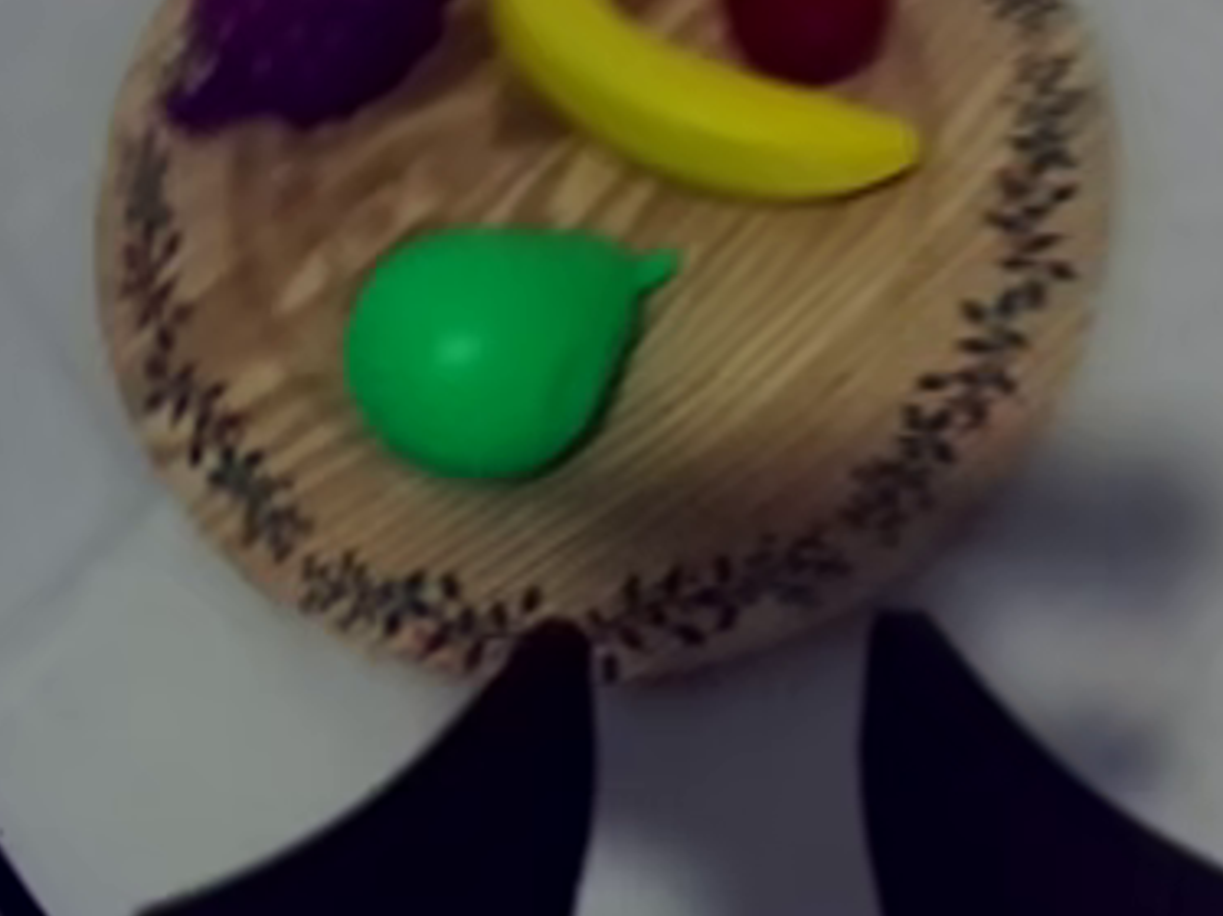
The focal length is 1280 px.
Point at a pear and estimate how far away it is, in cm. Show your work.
Position in the image: (495, 309)
Endpoints: (344, 339), (621, 364)
Span in the image = sqrt((621 - 344)**2 + (364 - 339)**2) = 278 px
Physical span ~ 6.9 cm
Distance = focal length * physical span / span in the image = 1280 * 6.9 / 278 = 31.8 cm
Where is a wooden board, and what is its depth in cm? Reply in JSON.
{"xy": [868, 318], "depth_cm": 33.6}
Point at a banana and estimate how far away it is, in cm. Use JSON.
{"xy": [730, 132], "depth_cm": 31.9}
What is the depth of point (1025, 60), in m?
0.348
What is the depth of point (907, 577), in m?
0.325
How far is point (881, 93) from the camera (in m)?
0.354
